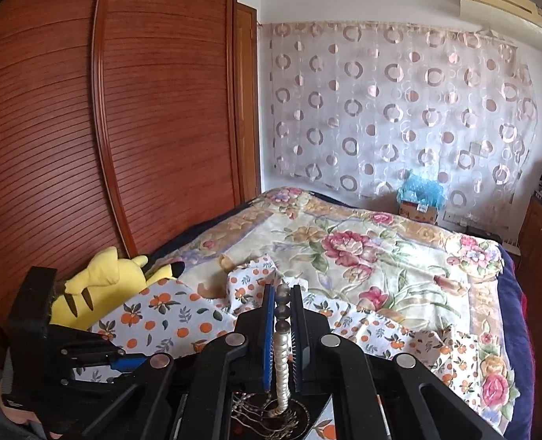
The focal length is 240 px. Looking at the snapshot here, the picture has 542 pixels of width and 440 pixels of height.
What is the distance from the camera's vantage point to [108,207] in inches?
31.16

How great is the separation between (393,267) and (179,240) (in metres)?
0.92

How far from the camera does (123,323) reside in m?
0.35

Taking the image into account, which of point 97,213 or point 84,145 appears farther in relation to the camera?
point 97,213

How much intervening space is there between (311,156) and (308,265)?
4.566ft

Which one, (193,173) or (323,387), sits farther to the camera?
(193,173)

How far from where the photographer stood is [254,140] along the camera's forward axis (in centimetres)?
221.6

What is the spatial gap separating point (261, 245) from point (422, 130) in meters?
1.48

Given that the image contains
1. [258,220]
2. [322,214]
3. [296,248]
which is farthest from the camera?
[322,214]

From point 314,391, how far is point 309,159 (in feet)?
7.05

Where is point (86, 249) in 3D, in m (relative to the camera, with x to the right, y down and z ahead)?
(-0.718, 0.102, 0.734)

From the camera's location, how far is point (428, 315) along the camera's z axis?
0.63 meters

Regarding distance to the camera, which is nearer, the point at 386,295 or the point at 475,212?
the point at 386,295

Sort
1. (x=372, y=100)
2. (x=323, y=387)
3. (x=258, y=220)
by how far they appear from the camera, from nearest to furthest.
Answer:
(x=323, y=387) < (x=258, y=220) < (x=372, y=100)

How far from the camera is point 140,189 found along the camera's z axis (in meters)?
0.88

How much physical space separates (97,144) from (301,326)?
3.089 feet

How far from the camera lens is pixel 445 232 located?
1022 mm

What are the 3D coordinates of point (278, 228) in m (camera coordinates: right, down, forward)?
(0.036, 0.042, 1.174)

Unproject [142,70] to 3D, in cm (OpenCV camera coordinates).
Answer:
(-50.1, -58.4, 71.1)

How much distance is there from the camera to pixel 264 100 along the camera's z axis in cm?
207.9

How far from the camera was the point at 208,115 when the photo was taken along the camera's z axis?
1077 millimetres

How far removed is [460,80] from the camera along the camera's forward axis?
43.69 inches

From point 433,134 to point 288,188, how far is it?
1189 millimetres
